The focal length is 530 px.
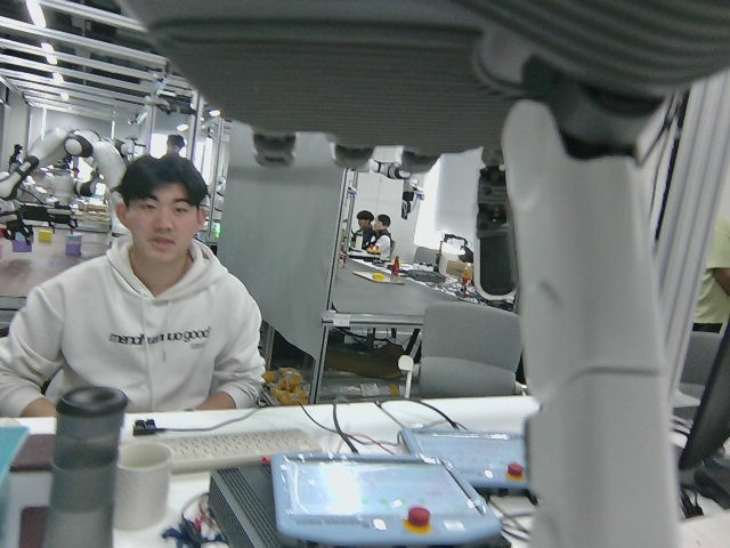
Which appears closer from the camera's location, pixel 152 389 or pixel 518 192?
pixel 518 192

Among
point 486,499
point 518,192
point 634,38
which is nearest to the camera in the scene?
point 634,38

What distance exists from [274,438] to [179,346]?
36.6cm

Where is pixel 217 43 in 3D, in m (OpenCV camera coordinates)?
(-0.023, -0.036, 0.083)

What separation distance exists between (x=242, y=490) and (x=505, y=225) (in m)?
0.665

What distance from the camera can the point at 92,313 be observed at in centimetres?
116.0

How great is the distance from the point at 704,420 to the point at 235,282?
1056 millimetres

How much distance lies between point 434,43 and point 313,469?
29.63 inches

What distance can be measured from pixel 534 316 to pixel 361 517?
64.6cm

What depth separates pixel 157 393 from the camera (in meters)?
1.200

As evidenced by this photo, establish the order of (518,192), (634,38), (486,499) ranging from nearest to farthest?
(634,38) < (518,192) < (486,499)

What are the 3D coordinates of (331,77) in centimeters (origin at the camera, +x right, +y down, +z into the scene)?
(-0.6, -3.3, 9.0)

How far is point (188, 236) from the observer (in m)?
1.231

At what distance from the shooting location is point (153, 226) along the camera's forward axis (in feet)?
3.844

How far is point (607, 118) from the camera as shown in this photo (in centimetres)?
7.4

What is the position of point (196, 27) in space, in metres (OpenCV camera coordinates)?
(-0.026, -0.037, 0.081)

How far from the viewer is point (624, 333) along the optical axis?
3.05 inches

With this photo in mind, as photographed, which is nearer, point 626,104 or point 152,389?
point 626,104

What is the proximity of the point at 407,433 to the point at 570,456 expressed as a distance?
99.3 centimetres

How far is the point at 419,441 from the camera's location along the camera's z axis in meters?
1.002

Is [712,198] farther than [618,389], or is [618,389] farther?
[712,198]

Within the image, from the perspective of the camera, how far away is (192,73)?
0.090m

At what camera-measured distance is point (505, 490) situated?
912mm
